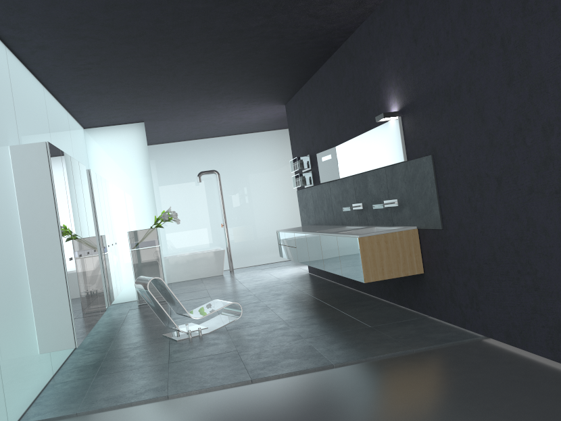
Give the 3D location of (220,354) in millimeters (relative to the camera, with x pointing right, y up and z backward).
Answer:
(-676, -1608, -6674)

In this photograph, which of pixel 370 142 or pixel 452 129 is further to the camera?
pixel 370 142

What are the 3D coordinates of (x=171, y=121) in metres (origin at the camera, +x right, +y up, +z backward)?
(-2.43, 1.99, -13.32)

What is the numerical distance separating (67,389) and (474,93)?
4897 mm

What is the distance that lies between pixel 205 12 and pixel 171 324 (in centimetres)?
397

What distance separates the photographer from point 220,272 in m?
15.7

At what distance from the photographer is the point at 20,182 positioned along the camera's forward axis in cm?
627

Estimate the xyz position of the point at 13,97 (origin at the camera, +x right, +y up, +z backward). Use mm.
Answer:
(-3037, 1285, -6789)

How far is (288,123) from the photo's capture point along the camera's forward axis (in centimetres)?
1327

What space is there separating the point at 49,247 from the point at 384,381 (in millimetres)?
3715

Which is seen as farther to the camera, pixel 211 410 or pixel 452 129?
pixel 452 129

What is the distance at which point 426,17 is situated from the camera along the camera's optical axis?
20.1 feet

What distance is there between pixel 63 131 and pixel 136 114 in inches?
85.9

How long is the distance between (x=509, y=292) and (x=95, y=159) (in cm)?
962

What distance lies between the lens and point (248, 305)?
32.7ft

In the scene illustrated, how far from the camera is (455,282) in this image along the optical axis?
631cm

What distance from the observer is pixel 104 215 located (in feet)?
34.7

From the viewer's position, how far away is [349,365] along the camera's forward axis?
5.59 m

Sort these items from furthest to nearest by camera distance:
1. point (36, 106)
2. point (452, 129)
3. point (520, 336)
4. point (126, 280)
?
point (126, 280) → point (36, 106) → point (452, 129) → point (520, 336)

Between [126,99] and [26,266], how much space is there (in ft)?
16.1

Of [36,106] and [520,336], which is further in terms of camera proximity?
[36,106]

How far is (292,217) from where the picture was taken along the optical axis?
17.3 m

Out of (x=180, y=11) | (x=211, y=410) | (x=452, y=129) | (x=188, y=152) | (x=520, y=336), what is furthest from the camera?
(x=188, y=152)
